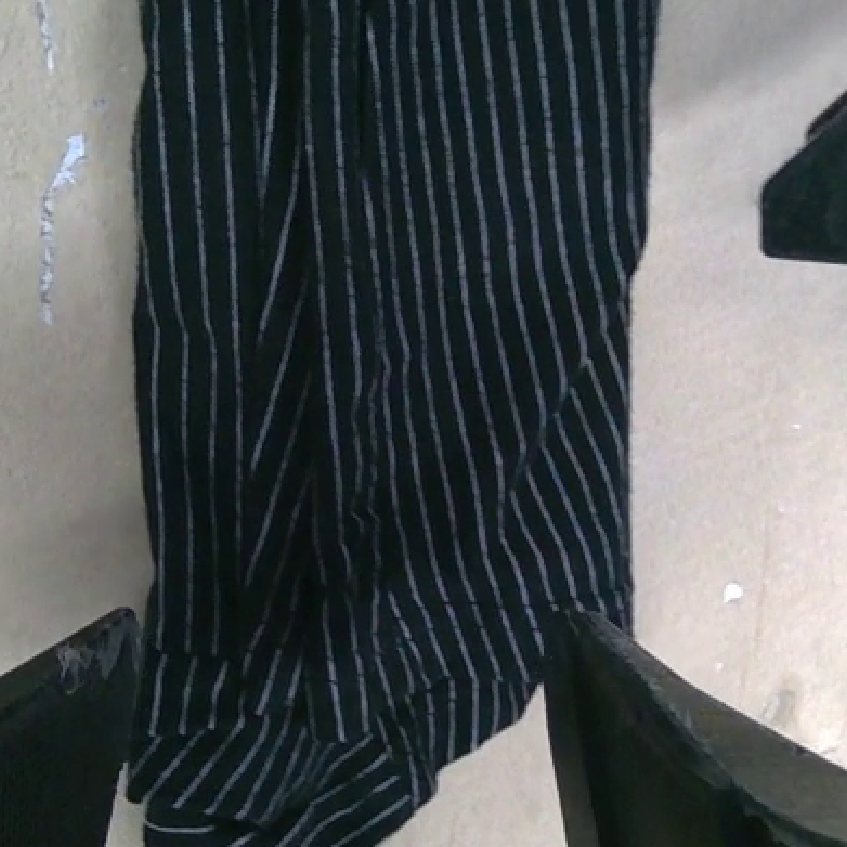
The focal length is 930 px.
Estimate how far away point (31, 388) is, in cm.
15.7
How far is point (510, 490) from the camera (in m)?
0.186
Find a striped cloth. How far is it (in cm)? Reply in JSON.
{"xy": [393, 124], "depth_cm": 16.0}
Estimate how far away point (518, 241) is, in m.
0.171
